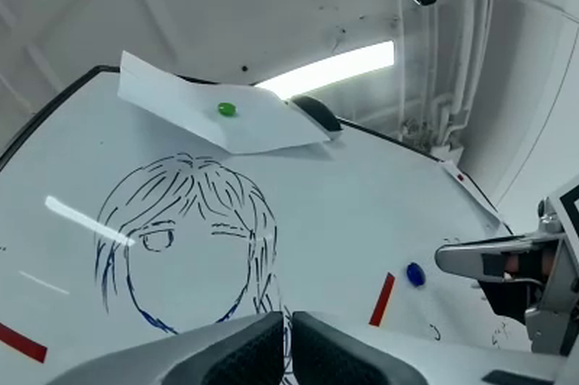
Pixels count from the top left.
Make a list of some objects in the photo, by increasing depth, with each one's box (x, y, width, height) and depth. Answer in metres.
1. blue round magnet: [407, 262, 19, 25]; 0.226 m
2. black whiteboard eraser: [290, 94, 52, 45]; 0.380 m
3. fluorescent tube light: [258, 41, 137, 59]; 1.358 m

